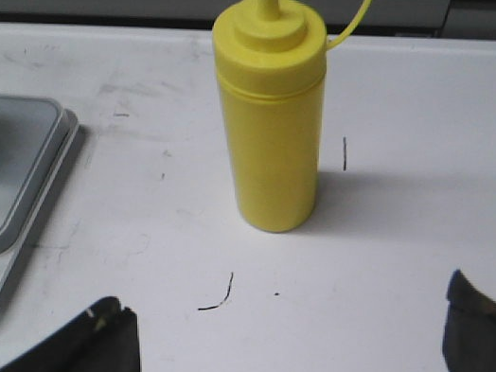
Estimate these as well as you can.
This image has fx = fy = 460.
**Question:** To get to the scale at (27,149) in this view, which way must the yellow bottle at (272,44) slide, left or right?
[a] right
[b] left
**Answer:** b

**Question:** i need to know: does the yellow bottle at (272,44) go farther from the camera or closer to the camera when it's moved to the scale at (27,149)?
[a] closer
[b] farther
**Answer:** b

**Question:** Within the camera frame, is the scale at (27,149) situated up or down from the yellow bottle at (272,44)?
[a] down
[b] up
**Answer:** a

